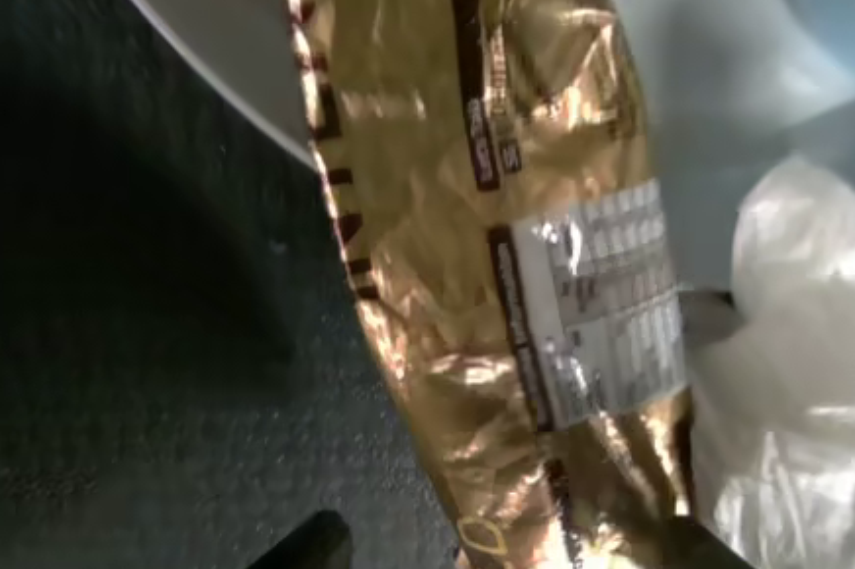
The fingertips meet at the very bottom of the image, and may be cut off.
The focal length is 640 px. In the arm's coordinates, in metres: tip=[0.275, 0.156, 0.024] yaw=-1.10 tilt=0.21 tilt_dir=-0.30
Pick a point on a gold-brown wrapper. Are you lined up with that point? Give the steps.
Gold-brown wrapper: at (477, 110)
Spot straight below the gripper: (498, 546)
Gap right in the picture ≈ -0.003 m
Gap up in the picture ≈ 0.062 m
Picture right, in the arm's axes = (cos(yaw), sin(yaw)) = (cos(-1.10), sin(-1.10)) = (0.454, -0.891)
Picture up, in the arm's axes = (-sin(yaw), cos(yaw)) = (0.891, 0.454)
Move = gap right · picture right + gap up · picture up = -0.003 · (0.454, -0.891) + 0.062 · (0.891, 0.454) = (0.054, 0.031) m
Goal = tip + move = (0.275, 0.156) + (0.054, 0.031) = (0.329, 0.187) m
Length of the move = √(0.054² + 0.031²) = 0.062 m
Lined up (within 0.02 m)? 0.062 ≥ 0.02, so no
